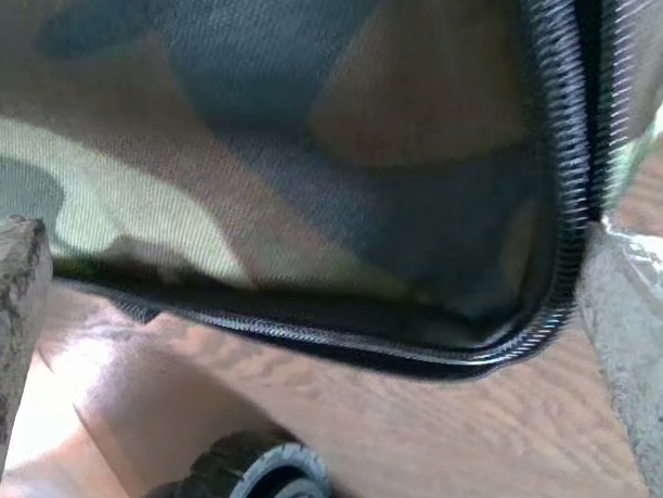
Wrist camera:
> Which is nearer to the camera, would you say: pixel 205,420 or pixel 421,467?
Pixel 421,467
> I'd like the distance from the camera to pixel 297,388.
52.0 centimeters
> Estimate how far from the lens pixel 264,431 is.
58.0 centimeters
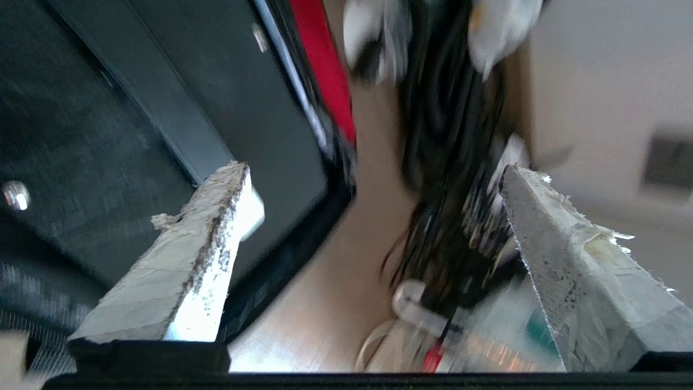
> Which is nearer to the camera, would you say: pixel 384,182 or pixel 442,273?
Pixel 384,182
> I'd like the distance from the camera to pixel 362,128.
51.9 centimeters
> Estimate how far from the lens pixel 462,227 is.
79.2 centimeters
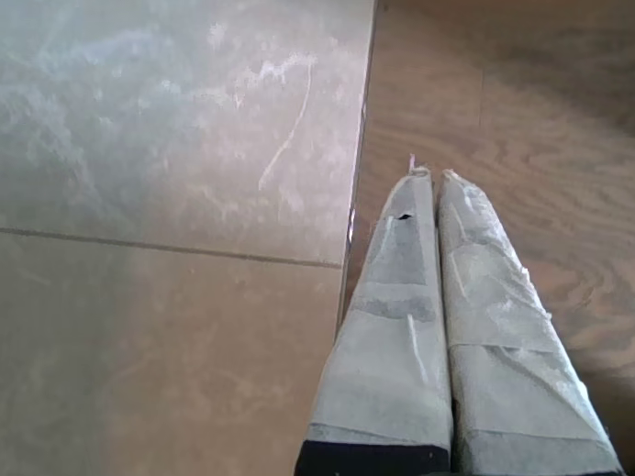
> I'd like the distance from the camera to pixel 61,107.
68.9 centimeters
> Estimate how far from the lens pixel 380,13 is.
66.9 centimeters
